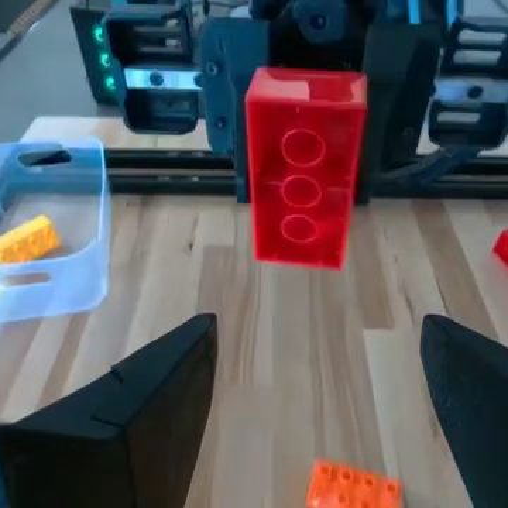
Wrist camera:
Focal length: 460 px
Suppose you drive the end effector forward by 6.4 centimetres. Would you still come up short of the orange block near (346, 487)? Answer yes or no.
yes
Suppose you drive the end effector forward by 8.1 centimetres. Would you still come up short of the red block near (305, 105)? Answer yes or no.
no
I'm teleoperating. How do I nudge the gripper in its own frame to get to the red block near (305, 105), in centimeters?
left 0.5 centimetres / up 5.2 centimetres / forward 3.3 centimetres
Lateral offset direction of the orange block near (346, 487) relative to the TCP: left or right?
right
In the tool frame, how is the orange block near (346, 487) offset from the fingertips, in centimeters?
right 3.2 centimetres / down 20.8 centimetres / forward 15.1 centimetres
